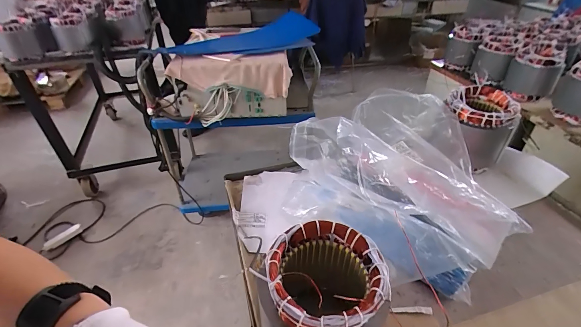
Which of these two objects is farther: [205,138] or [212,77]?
[205,138]

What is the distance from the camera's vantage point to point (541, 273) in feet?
1.686

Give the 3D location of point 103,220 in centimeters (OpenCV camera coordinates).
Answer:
(-107.1, 32.6, 176.3)

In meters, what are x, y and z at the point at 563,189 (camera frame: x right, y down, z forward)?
(0.958, 0.092, 1.076)

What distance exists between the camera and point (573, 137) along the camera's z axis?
0.998 m

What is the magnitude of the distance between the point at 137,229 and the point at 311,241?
158.1cm

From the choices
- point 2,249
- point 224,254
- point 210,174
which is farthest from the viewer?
point 210,174

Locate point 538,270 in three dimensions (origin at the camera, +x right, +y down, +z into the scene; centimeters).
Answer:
(41.8, 18.0, 51.7)

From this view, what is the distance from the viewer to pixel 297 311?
307 mm

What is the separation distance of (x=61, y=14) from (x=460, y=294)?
1.922 m

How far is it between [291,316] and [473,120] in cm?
59.0

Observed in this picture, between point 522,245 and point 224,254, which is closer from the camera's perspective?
point 522,245

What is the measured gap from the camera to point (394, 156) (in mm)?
450

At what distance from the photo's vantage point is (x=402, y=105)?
64.7cm

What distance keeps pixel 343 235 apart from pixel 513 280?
0.338 m

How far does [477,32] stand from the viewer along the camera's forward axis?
142.4 cm

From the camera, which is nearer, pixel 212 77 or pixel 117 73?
pixel 212 77

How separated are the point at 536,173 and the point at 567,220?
0.118m

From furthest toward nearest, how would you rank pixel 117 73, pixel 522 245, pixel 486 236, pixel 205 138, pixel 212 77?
pixel 205 138, pixel 117 73, pixel 212 77, pixel 522 245, pixel 486 236

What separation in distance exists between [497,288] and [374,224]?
0.749ft

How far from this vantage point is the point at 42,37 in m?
1.453

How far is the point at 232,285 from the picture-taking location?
1.445 m

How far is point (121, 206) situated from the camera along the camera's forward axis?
1825mm
